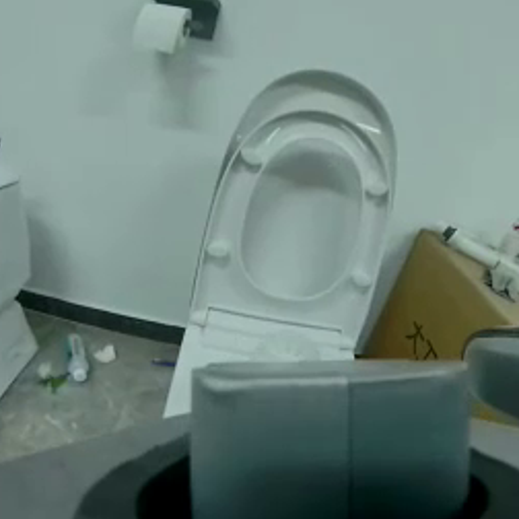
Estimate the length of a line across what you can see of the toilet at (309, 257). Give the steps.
Real span ≈ 36.4 cm
Opposite edges: (204, 234), (377, 272)
Apparent span = √((377 − 204)² + (272 − 234)²) = 177 px
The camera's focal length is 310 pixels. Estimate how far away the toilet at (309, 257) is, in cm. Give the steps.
Depth = focal length × real span / apparent span = 310 × 36.4 / 177 = 63.8 cm
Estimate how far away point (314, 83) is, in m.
0.564
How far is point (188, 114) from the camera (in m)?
0.773
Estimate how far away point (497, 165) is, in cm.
86.7
